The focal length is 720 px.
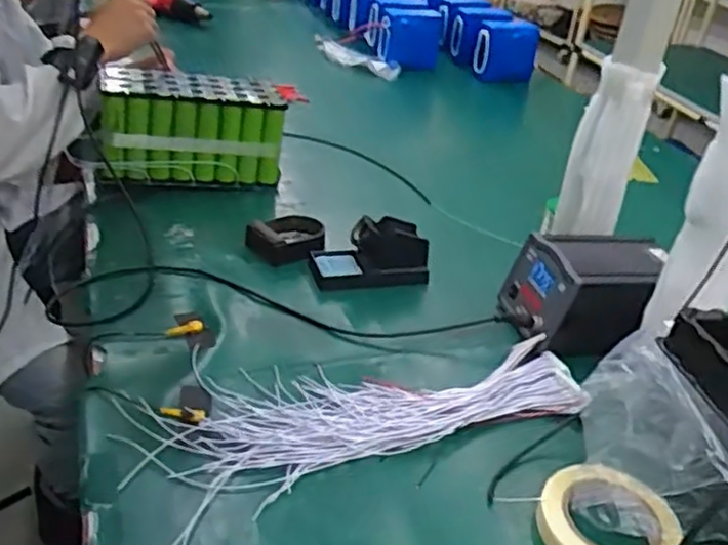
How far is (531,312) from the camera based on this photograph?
2.780 ft

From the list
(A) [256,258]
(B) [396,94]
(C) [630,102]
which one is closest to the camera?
(C) [630,102]

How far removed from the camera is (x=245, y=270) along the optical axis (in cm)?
91.9

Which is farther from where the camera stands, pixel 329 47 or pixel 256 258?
pixel 329 47

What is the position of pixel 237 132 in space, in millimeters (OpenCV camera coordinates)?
(-188, -208, 1075)

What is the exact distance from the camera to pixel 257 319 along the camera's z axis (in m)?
0.822

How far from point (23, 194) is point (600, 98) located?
0.919 meters

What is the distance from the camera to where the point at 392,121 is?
1.766m

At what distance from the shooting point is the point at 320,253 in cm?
94.1

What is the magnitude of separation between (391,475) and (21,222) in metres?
0.819

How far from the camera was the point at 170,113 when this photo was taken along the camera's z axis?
1029mm

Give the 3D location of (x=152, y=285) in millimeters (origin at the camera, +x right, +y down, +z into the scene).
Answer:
(-251, 15, 857)

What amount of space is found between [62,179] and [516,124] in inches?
43.58

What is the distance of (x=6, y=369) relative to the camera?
97.7 centimetres

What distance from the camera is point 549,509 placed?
2.044ft

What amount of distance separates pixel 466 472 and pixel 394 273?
0.323 metres

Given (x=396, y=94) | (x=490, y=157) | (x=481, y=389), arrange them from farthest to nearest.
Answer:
(x=490, y=157) → (x=396, y=94) → (x=481, y=389)

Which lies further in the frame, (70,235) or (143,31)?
(70,235)

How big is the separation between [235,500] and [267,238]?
0.431 meters

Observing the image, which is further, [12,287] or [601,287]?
[12,287]

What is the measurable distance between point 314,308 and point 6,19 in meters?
0.692

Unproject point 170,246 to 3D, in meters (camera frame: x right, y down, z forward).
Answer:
(-0.251, -0.034, 0.939)

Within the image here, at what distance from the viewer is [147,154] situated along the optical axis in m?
1.042
